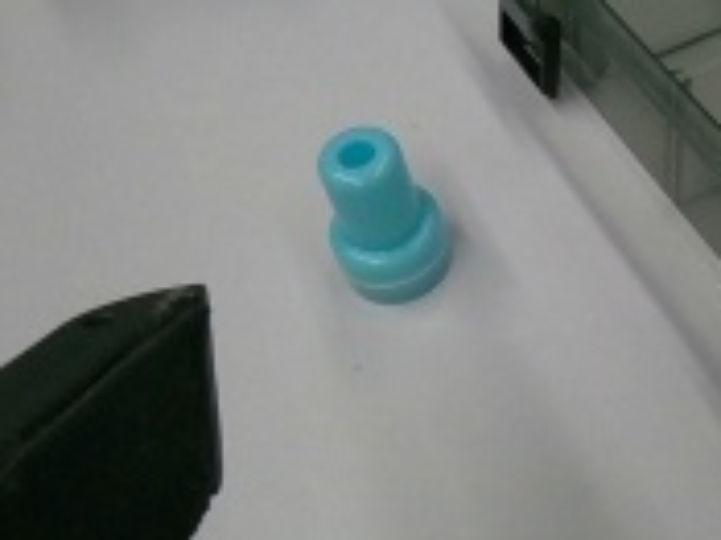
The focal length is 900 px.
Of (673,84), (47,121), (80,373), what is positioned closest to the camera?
(80,373)

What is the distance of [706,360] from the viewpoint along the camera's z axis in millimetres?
182

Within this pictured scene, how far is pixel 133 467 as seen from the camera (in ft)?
0.259

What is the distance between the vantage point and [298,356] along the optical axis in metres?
0.211

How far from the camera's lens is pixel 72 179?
26.5 centimetres

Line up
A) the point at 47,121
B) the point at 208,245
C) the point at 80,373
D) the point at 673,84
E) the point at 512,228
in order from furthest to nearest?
the point at 47,121 → the point at 208,245 → the point at 512,228 → the point at 673,84 → the point at 80,373

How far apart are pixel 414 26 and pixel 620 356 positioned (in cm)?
12.9

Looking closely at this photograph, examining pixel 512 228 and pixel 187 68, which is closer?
pixel 512 228

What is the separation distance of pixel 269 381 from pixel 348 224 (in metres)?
0.040

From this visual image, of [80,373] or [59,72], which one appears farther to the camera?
[59,72]

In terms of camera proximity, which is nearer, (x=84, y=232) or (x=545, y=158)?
(x=545, y=158)

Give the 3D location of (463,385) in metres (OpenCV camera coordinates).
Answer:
(0.023, 0.025, 0.195)

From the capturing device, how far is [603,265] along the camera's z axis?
20.3 cm

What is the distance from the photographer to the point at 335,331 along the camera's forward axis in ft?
0.697

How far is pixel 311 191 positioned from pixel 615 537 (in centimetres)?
11.9

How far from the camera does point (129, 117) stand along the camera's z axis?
0.901ft

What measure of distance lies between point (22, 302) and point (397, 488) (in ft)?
0.363

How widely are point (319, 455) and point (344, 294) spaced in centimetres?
4.0

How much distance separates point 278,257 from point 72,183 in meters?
0.069

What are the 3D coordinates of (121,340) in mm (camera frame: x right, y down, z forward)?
(-19, 6, 81)

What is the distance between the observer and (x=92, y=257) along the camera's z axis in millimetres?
245

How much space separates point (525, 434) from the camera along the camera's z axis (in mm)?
185

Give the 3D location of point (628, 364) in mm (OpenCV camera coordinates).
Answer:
(57, 21, 187)
